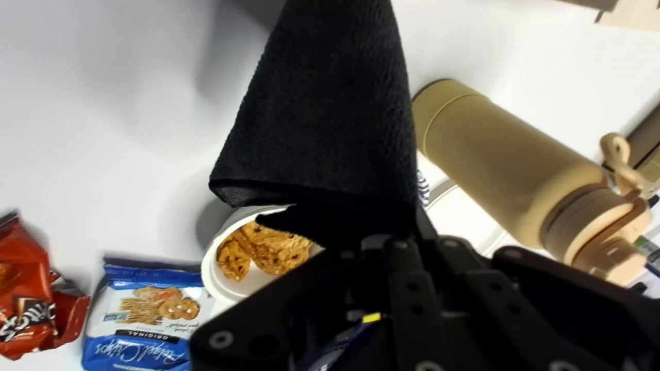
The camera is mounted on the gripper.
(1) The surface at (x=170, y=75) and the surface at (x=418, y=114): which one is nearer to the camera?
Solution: the surface at (x=170, y=75)
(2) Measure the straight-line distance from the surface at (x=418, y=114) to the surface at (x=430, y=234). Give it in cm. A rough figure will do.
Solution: 32 centimeters
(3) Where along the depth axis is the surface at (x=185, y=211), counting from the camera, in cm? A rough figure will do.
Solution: 43 centimeters
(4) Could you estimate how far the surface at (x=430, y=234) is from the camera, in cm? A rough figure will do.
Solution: 14 centimeters
